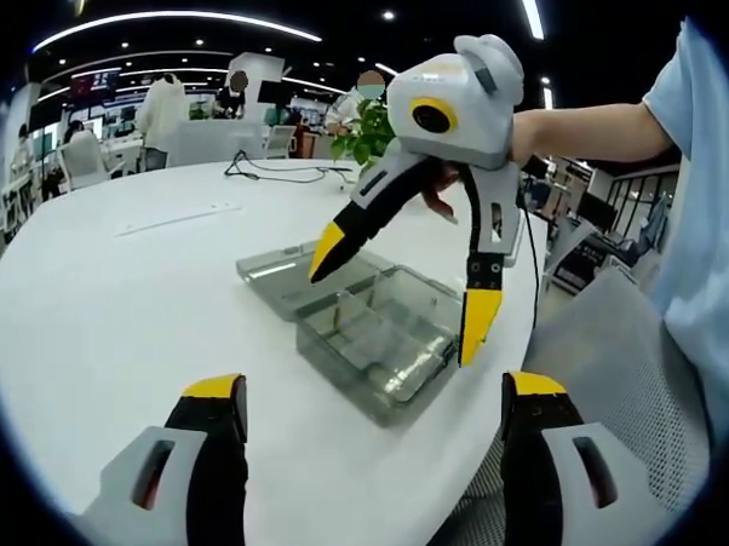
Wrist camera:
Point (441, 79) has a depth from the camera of 97 mm.
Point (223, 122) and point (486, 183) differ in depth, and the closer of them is point (486, 183).
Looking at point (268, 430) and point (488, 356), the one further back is point (488, 356).
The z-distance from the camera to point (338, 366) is 177 mm.
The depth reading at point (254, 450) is 133 mm.
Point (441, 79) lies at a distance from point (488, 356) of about 277 mm.
